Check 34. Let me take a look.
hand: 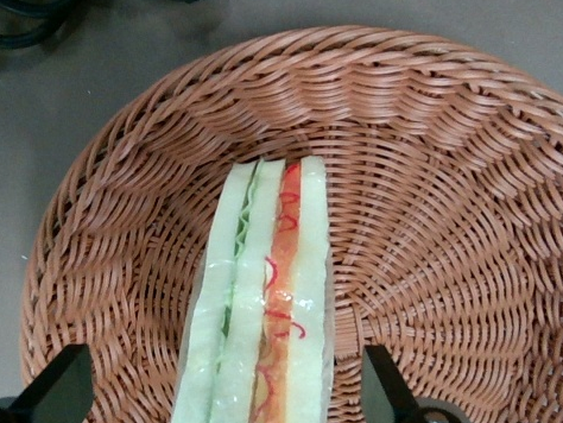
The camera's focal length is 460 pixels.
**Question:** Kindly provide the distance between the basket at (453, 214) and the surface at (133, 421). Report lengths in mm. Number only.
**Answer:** 204

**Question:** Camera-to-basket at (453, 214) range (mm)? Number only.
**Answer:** 237

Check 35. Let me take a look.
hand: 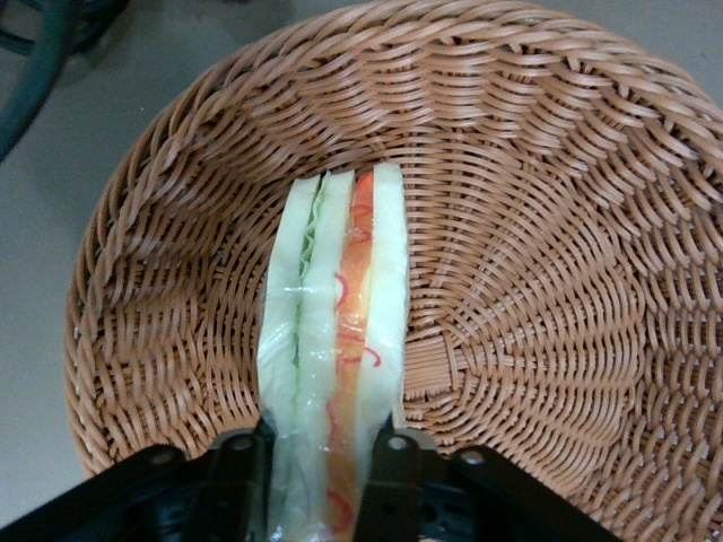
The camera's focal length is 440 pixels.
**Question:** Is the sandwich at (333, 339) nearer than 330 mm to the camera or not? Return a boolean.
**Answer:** true

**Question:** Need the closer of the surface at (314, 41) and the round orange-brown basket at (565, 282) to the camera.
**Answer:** surface at (314, 41)

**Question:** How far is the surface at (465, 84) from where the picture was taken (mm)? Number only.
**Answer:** 169

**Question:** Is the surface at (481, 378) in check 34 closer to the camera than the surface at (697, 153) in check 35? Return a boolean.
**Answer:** false

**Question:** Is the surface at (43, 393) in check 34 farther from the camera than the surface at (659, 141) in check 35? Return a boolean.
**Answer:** false

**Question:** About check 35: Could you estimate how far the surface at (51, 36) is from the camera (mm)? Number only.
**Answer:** 200

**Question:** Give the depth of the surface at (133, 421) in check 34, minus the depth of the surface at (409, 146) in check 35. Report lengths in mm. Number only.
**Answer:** 53

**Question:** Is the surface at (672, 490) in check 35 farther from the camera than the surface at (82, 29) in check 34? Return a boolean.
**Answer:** false

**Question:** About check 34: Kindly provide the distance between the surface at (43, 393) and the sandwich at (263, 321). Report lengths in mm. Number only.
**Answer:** 77

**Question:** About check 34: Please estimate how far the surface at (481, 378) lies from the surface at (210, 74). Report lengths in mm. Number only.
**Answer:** 209

